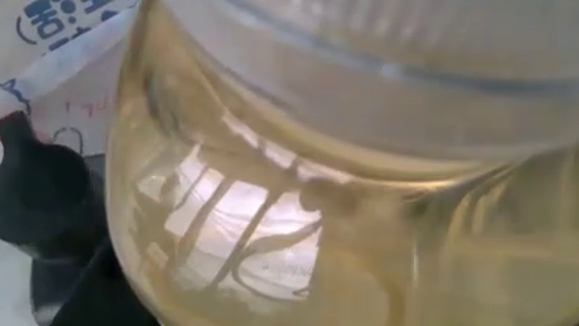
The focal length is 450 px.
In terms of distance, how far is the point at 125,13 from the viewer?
0.290 meters

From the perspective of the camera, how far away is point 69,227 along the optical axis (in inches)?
4.86

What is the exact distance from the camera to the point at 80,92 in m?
0.284

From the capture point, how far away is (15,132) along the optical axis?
13.3 cm

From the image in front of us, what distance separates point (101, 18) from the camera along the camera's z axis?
0.289 meters

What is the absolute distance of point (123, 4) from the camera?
0.292m

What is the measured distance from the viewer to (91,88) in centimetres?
28.6

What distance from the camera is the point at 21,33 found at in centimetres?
27.2
